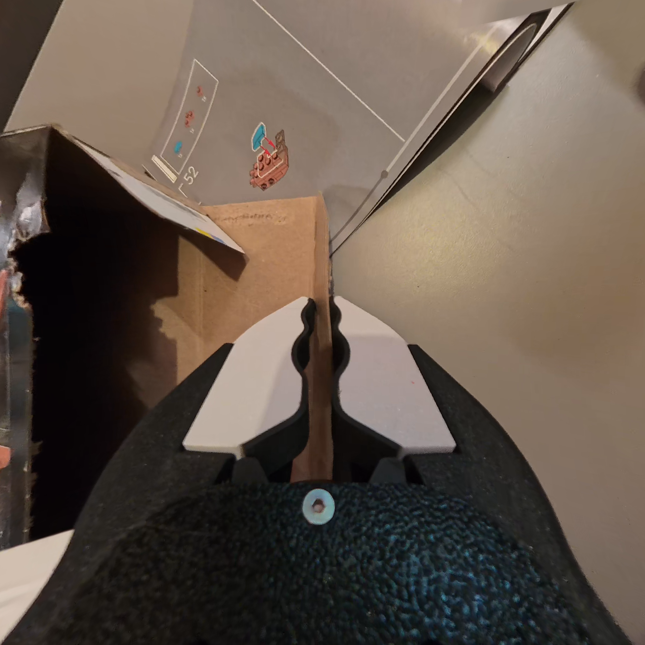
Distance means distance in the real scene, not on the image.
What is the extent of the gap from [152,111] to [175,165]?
0.042 metres

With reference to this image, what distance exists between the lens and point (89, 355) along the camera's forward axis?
0.603 feet

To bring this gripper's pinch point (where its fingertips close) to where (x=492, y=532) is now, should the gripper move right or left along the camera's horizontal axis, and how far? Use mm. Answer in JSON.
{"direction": "right", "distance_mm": 30}

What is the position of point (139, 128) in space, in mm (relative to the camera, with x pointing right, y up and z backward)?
(-116, 123, -172)

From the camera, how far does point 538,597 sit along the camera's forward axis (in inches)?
1.56

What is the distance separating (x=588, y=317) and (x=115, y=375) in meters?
0.265

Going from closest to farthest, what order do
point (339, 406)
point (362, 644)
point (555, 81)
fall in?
point (362, 644) → point (339, 406) → point (555, 81)

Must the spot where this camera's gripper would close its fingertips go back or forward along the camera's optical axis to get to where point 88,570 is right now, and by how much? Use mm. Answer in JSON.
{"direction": "back", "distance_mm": 99}

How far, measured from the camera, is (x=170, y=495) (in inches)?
2.11

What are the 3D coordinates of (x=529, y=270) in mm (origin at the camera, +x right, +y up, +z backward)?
(95, 24, -124)

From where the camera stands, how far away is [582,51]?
0.377 feet

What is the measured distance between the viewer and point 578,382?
12.1 cm

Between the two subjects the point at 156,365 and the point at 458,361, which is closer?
the point at 458,361

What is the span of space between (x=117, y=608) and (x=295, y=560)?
2.5cm

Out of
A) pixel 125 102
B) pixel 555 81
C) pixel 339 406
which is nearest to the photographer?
pixel 339 406

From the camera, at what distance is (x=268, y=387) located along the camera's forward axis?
0.255 ft

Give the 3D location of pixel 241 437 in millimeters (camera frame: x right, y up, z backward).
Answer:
(-19, -28, -65)

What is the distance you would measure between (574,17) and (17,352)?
257mm

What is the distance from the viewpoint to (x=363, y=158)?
0.406ft

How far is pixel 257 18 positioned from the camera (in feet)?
0.387

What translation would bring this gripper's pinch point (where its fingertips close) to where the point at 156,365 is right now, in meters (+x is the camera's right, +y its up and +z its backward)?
(-0.105, -0.038, -0.030)

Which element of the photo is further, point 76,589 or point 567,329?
point 567,329

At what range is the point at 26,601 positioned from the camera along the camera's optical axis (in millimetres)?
83

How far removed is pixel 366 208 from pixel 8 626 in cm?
19.2

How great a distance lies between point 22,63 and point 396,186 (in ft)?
0.925

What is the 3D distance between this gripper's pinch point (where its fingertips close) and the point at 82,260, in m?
0.163
